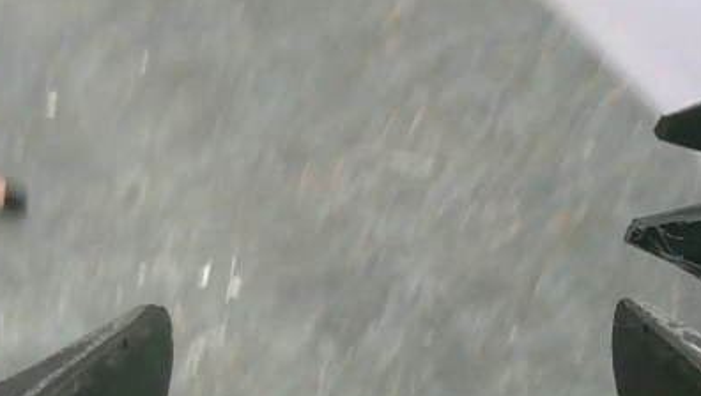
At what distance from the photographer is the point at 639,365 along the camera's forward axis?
0.127m

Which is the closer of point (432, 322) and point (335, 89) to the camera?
point (432, 322)

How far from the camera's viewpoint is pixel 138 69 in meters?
0.704

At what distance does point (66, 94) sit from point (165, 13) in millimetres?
148

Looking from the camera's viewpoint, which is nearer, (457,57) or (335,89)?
(335,89)

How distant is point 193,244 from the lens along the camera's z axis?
0.605m

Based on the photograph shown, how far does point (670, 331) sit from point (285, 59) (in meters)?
0.682

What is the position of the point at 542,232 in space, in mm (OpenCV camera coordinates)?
(185, 33, 724)

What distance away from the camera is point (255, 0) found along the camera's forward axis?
81.2 centimetres

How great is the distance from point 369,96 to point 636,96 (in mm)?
358

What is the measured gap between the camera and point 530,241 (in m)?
0.713

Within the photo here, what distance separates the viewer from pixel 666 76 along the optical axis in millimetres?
931

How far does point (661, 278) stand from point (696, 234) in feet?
1.421

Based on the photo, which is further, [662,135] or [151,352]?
[662,135]

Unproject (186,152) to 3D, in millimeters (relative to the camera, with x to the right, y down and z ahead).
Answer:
(-138, -38, 661)

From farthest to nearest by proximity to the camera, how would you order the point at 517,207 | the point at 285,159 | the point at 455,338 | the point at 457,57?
the point at 457,57, the point at 517,207, the point at 285,159, the point at 455,338

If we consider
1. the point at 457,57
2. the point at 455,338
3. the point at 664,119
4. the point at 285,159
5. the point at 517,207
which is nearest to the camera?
the point at 664,119

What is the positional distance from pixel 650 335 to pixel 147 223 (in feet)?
1.726

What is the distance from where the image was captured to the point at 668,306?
712 millimetres

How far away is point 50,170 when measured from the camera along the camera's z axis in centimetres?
61.0

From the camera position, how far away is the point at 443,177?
0.731m

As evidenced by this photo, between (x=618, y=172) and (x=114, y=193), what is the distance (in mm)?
517

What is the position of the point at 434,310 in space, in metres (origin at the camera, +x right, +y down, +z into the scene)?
(0.071, 0.094, 0.631)
